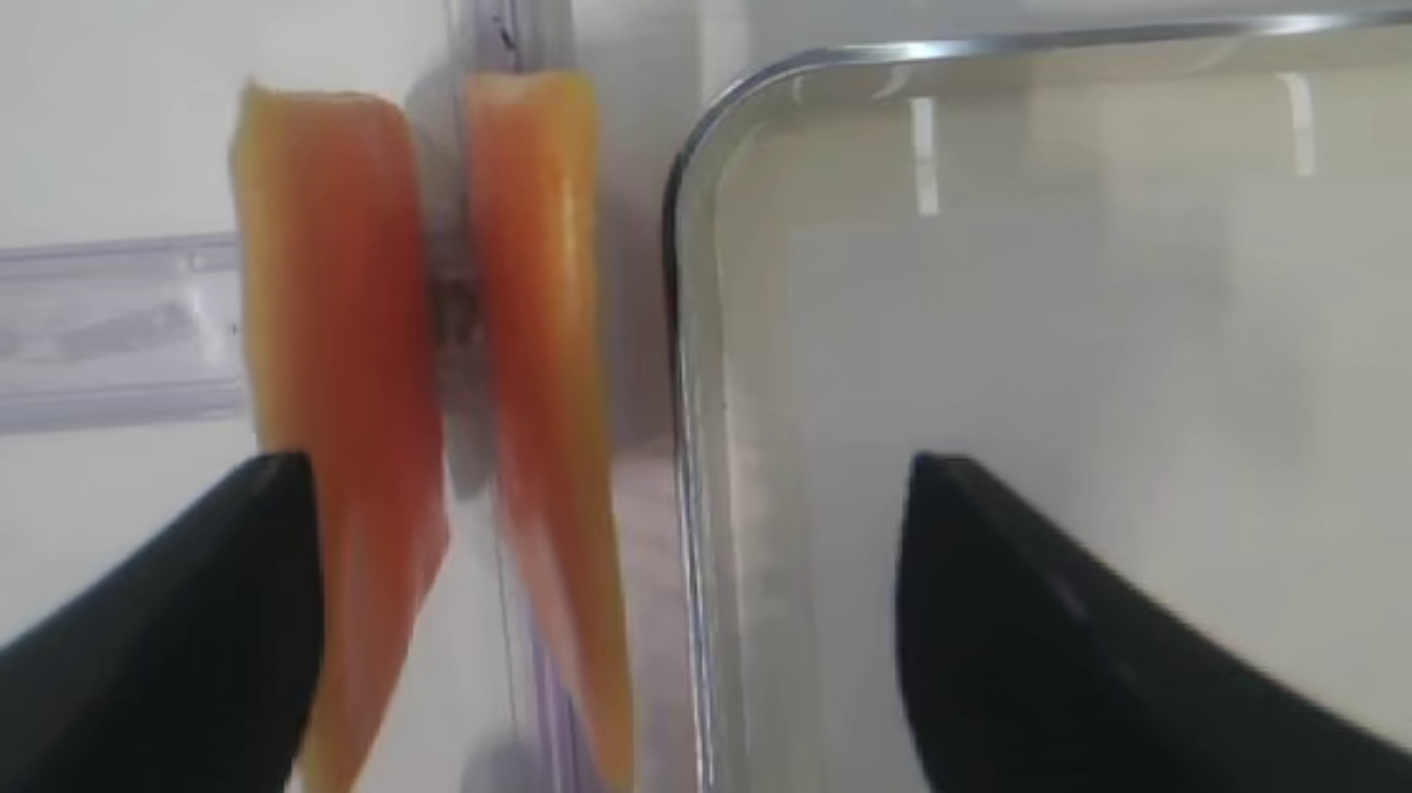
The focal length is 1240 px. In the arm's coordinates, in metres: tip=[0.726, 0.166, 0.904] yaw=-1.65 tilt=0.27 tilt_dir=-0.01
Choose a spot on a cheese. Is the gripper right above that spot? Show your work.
Cheese: at (427, 424)
Spot straight below the gripper: (614, 436)
Error right in the image ~ -0.032 m
Error up in the image ~ -0.017 m
Image right, in the arm's axes = (cos(yaw), sin(yaw)) = (cos(-1.65), sin(-1.65)) = (-0.079, -0.997)
Image up, in the arm's axes = (-sin(yaw), cos(yaw)) = (0.997, -0.079)
Move = error right * image right + error up * image up = -0.032 * (-0.079, -0.997) + (-0.017) * (0.997, -0.079) = (-0.014, 0.033) m
Target = tip + move = (0.726, 0.166) + (-0.014, 0.033) = (0.712, 0.199) m
Length of the move = sqrt((-0.014)**2 + 0.033**2) = 0.036 m
Lined up (within 0.02 m)? 0.036 >= 0.02, so no
